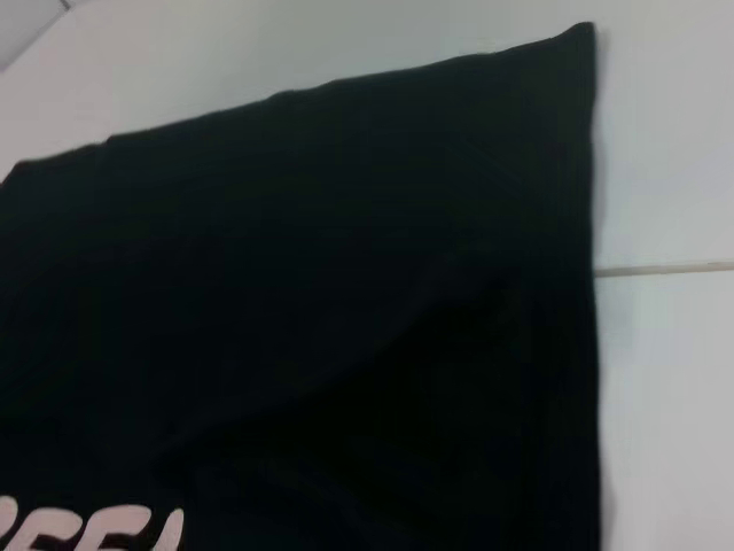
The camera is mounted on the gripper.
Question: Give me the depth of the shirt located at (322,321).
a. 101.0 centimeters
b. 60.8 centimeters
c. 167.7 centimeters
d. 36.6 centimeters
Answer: d

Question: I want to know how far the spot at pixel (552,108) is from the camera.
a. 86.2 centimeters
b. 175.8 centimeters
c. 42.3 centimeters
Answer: c

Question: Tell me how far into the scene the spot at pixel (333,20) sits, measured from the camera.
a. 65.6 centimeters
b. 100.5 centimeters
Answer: a

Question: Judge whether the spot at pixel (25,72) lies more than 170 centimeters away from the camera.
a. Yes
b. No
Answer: b

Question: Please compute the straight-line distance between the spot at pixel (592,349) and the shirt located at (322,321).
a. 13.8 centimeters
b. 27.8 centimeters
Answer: a

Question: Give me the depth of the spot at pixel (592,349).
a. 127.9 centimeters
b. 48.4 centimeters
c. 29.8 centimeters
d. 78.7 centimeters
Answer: c

